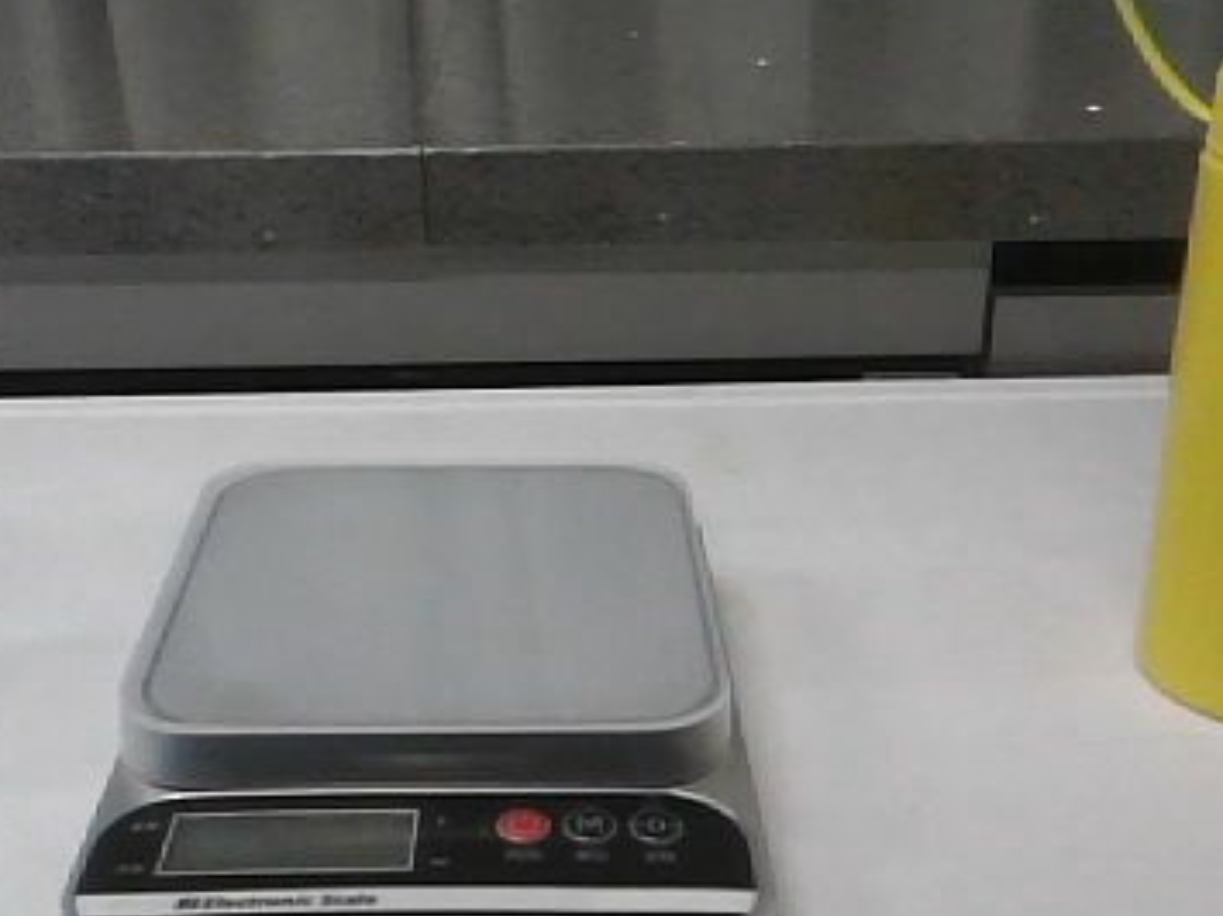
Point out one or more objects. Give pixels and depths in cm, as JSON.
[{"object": "silver digital kitchen scale", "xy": [432, 752], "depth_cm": 38.9}, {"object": "grey stone counter ledge", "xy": [711, 94], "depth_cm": 129.1}]
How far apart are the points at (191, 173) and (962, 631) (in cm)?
32.7
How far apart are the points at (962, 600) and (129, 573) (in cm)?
25.2
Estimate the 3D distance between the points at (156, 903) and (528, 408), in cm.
33.5
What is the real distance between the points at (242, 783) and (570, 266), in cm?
33.3
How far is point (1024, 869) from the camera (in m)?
0.38
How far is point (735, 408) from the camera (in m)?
0.64
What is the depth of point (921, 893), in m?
0.38
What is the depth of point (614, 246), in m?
0.65
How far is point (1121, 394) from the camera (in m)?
0.65
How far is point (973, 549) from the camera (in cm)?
52.8
